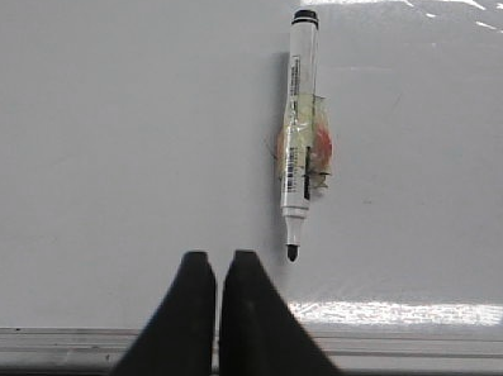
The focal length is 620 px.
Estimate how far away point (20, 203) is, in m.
0.34
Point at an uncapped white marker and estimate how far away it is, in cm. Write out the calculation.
Pixel: (295, 136)
Edges: (292, 260), (304, 9)
Size in pixels = √((304 − 292)² + (260 − 9)²) = 251 px
Physical size ≈ 13.8 cm
Distance from the camera = focal length × physical size ÷ size in pixels = 620 × 13.8 ÷ 251 = 34.1 cm
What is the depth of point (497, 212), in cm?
33.6
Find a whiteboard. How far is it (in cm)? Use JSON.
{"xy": [43, 94], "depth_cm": 36.6}
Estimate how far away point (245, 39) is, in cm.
37.8
